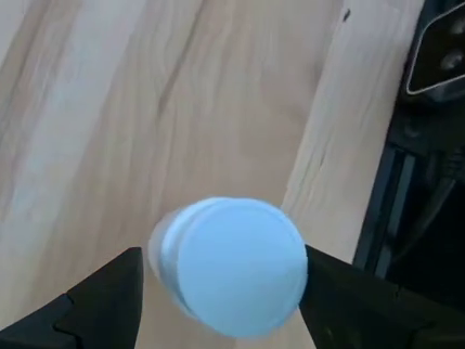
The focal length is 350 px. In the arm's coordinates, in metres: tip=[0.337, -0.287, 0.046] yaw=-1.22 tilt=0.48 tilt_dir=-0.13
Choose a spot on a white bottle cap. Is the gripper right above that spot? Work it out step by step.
White bottle cap: at (227, 245)
Where the gripper would land: (215, 257)
Error right in the picture ≈ -0.005 m, after correcting for the viewing angle (in raw pixels, the point is right of the landing spot)
Error up in the picture ≈ 0.005 m
Picture right, in the arm's axes = (cos(yaw), sin(yaw)) = (cos(-1.22), sin(-1.22)) = (0.344, -0.939)
Picture up, in the arm's axes = (-sin(yaw), cos(yaw)) = (0.939, 0.344)
Move = error right * picture right + error up * picture up = -0.005 * (0.344, -0.939) + 0.005 * (0.939, 0.344) = (0.003, 0.006) m
Goal = tip + move = (0.337, -0.287) + (0.003, 0.006) = (0.340, -0.281) m
Length of the move = sqrt(0.003^2 + 0.006^2) = 0.007 m
Lined up (within 0.02 m)? 0.007 < 0.02, so yes
